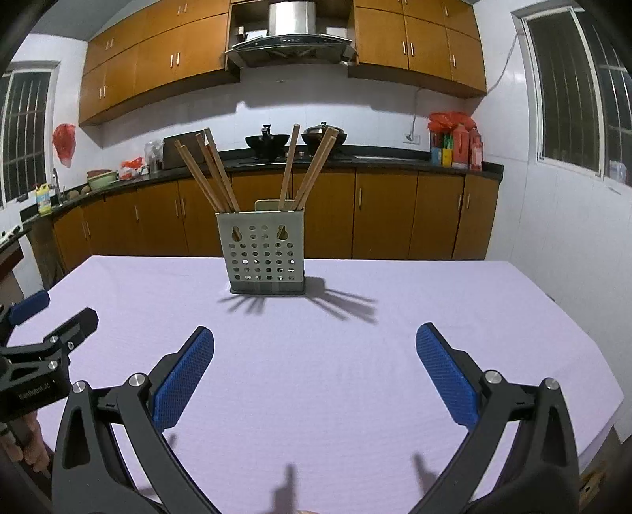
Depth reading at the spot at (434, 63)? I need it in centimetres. 124.3 centimetres.
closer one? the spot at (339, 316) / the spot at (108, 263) The spot at (339, 316).
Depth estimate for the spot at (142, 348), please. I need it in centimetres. 27.1 centimetres.
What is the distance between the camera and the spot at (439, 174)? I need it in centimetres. 143.8 centimetres.
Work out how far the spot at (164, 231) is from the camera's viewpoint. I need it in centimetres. 153.4 centimetres.
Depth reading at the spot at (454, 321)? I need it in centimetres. 33.5 centimetres.
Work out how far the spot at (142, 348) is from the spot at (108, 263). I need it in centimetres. 41.8 centimetres.
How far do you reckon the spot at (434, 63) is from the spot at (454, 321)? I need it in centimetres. 193.2 centimetres.
